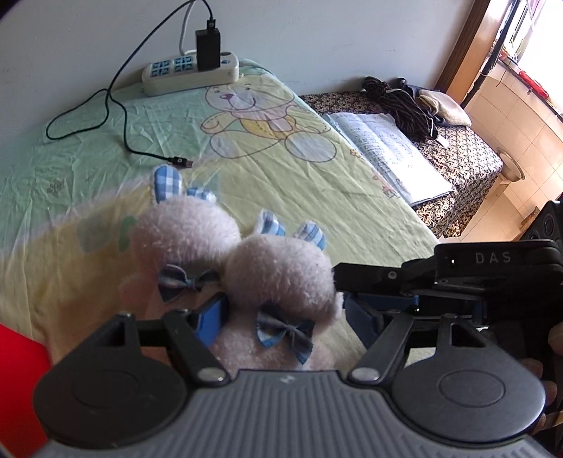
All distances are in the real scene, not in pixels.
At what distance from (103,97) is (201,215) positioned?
1.289ft

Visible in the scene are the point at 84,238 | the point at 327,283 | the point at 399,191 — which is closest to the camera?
the point at 327,283

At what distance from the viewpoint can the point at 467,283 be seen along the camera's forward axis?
0.11 m

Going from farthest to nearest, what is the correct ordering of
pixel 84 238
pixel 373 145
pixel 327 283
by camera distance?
pixel 373 145
pixel 84 238
pixel 327 283

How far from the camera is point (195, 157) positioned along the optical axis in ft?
0.91

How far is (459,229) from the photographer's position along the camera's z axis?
3.514 ft

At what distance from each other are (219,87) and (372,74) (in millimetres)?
561

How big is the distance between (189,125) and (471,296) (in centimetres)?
35.0

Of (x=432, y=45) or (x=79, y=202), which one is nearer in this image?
(x=79, y=202)

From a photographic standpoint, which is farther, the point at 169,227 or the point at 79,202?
the point at 79,202

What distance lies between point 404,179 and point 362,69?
0.42 m

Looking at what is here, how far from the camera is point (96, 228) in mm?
206

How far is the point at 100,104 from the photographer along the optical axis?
1.032 feet

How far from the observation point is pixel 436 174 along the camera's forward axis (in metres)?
0.53

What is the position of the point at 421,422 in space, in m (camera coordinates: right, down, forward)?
(0.027, 0.039, 0.038)

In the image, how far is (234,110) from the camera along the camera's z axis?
338mm

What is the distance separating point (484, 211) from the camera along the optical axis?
1567 mm

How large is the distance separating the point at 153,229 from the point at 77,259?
128 mm

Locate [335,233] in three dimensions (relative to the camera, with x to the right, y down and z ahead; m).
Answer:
(0.045, 0.000, 0.250)

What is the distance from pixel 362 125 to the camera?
563 millimetres

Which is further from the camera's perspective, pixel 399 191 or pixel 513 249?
pixel 399 191

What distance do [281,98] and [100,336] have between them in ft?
1.30

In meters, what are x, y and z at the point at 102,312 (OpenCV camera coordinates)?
(-0.153, 0.065, 0.167)
